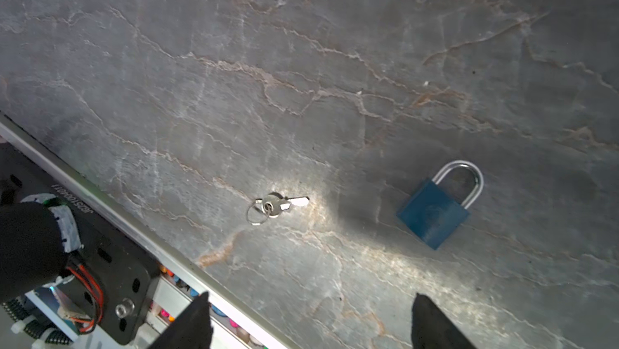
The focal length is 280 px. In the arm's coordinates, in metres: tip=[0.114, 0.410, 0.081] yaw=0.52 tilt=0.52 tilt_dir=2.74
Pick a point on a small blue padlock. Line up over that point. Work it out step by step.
Small blue padlock: pixel (431, 213)
Spot straight below the gripper: (347, 237)
Error right in the image ≈ 0.044 m
Error up in the image ≈ 0.020 m
Image right, in the arm's axes = (cos(yaw), sin(yaw)) = (cos(0.52), sin(0.52)) = (0.868, 0.497)
Image up, in the arm's axes = (-sin(yaw), cos(yaw)) = (-0.497, 0.868)
Move = error right * image right + error up * image up = 0.044 * (0.868, 0.497) + 0.020 * (-0.497, 0.868) = (0.028, 0.039) m
Goal = tip + move = (0.114, 0.410) + (0.028, 0.039) = (0.142, 0.449) m
Distance to move = sqrt(0.028^2 + 0.039^2) = 0.048 m
Already lined up (within 0.02 m)? 0.048 >= 0.02, so no
